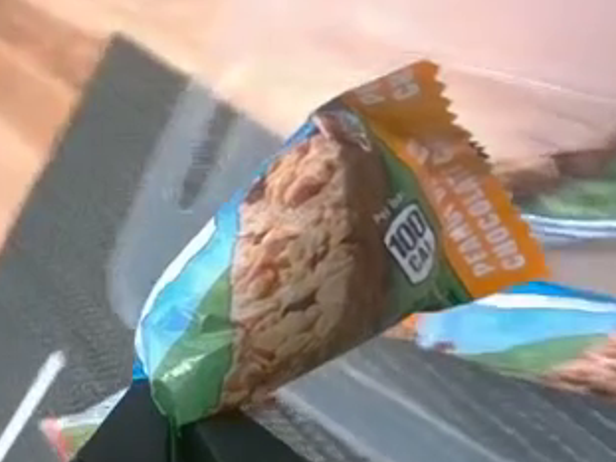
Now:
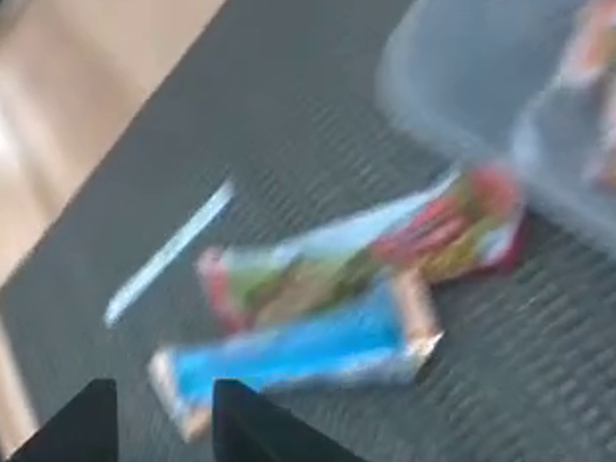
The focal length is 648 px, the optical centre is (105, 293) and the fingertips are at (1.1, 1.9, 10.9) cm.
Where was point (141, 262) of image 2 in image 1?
[1, 425]
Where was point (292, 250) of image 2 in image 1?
[107, 409]
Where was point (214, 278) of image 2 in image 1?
[58, 437]
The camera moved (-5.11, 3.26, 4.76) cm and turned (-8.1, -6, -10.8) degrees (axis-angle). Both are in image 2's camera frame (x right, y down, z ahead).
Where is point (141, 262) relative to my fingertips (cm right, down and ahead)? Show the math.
Match in image 1: (1, 425)
Lens distortion: small
Without the rotation = (1, 425) rotated by (8.1, 6, 10.8) degrees = (57, 316)
Shift in x = 57 - 141 = -84 px
Pixels from centre = 57 - 105 = -48 px
Depth = (focal length × move right - pixels from centre × move ahead) / shift = (648 × (-5.11) - (-48) × 4.76) / (-84) = (-3311.28 - (-228.48)) / (-84) = -3082.8 / (-84) = 36.7 cm
Right of the camera = (x - centre x) × depth / focal length = (141 - 105) × 36.7 / 648 = 2.0 cm
Down from the camera = (y - centre y) × depth / focal length = (262 - 293) × 36.7 / 648 = -1.8 cm
Offset = (right, down, depth) - fingertips = (2.0, -1.8, 36.7) - (1.1, 1.9, 10.9) = (0.9, -3.7, 25.8) cm
Is that point where the fingertips would close? no
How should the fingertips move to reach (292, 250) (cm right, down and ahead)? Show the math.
Match in image 1: (107, 409)
Lens distortion: small
Without the rotation = (107, 409) rotated by (8.1, 6, 10.8) degrees = (161, 322)
Shift in x = 161 - 292 = -131 px
Pixels from centre = 161 - 105 = 56 px
Depth = (focal length × move right - pixels from centre × move ahead) / shift = (648 × (-5.11) - 56 × 4.76) / (-131) = (-3311.28 - 266.56) / (-131) = -3577.84 / (-131) = 27.3 cm
Right of the camera = (x - centre x) × depth / focal length = (292 - 105) × 27.3 / 648 = 7.9 cm
Down from the camera = (y - centre y) × depth / focal length = (250 - 293) × 27.3 / 648 = -1.8 cm
Offset = (right, down, depth) - fingertips = (7.9, -1.8, 27.3) - (1.1, 1.9, 10.9) = (6.8, -3.7, 16.4) cm
Is that point where the fingertips would close? no
